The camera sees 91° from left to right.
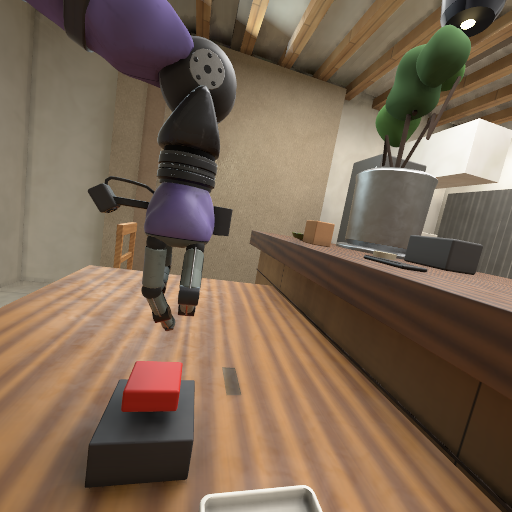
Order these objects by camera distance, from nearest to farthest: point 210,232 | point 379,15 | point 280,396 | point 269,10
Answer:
point 210,232, point 280,396, point 379,15, point 269,10

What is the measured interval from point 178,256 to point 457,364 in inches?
116.38

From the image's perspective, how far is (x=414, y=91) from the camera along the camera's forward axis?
1.406 meters

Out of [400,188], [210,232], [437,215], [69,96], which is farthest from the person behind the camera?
[437,215]

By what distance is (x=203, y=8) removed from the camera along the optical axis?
7.704 feet

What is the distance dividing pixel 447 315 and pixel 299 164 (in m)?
3.075

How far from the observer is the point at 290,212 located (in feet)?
10.771

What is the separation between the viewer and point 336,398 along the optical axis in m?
0.455

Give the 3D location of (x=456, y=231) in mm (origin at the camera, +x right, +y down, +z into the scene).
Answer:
(2959, -362, 3692)

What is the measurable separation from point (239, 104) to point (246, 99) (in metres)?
0.104

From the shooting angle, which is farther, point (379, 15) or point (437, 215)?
point (437, 215)

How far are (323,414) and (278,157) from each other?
3.107m

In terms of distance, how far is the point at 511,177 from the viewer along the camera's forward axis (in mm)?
3227

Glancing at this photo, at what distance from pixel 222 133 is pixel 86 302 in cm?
275.4

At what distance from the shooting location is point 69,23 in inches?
7.83

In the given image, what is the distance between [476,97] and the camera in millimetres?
3182

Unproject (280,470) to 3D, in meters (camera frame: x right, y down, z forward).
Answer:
(0.030, 0.259, 0.302)

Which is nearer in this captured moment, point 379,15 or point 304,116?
point 379,15

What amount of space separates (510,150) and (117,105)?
15.922 feet

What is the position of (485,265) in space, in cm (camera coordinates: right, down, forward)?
(299.9, 12.4, 326.9)

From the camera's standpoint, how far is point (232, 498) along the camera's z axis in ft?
0.809

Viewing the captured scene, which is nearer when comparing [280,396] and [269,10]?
[280,396]

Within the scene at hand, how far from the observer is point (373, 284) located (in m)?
0.588
